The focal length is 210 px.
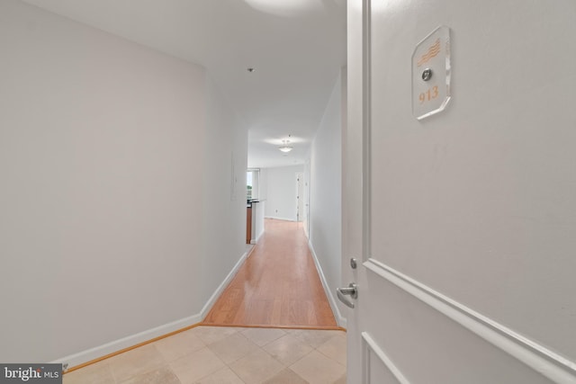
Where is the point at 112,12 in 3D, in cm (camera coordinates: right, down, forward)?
(-122, -125, 149)

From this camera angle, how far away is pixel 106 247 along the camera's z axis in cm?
167

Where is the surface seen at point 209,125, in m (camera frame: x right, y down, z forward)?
(-0.84, -0.71, 2.28)

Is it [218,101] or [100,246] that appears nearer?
[100,246]

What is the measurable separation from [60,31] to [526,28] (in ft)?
8.03

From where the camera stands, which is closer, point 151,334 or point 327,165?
point 151,334

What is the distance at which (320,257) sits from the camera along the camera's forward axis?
3488mm

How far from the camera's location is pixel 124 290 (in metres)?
1.74

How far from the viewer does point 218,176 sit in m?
2.59

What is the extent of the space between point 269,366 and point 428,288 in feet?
5.25

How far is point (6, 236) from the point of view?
4.39 ft

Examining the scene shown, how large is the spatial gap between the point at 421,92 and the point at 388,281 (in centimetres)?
47

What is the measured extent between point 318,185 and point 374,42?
3.42 meters

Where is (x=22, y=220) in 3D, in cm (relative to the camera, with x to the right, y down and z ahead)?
(-171, 19, 138)

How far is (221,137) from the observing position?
269 cm

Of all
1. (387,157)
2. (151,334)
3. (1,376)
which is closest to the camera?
(387,157)

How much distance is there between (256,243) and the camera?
218 inches

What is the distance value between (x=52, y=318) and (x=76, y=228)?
611 millimetres

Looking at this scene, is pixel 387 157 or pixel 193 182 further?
pixel 193 182

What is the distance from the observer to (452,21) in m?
0.40

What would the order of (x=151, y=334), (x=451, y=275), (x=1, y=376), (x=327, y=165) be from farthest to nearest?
(x=327, y=165) > (x=151, y=334) > (x=1, y=376) > (x=451, y=275)

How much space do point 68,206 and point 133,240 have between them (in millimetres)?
484

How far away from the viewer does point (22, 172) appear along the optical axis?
1378mm
